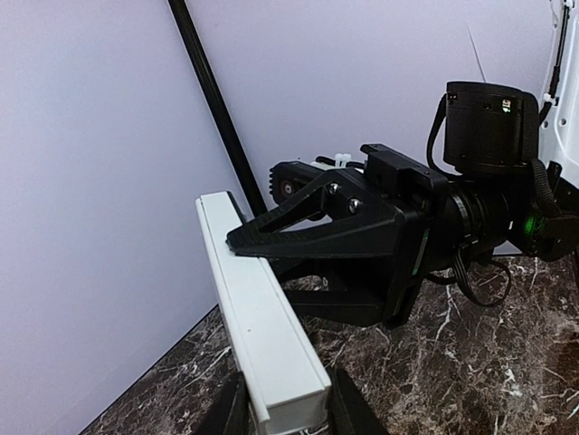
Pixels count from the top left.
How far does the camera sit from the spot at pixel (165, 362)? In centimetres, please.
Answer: I'd say 54.7 centimetres.
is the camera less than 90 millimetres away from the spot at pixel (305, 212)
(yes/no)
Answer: no
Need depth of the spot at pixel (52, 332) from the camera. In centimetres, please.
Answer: The camera is 43.0 centimetres from the spot at pixel (52, 332).
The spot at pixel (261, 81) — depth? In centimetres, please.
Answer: Around 67.8 centimetres.
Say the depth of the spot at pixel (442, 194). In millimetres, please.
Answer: The depth is 134 millimetres.
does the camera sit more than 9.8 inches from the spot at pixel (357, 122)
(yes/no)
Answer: yes
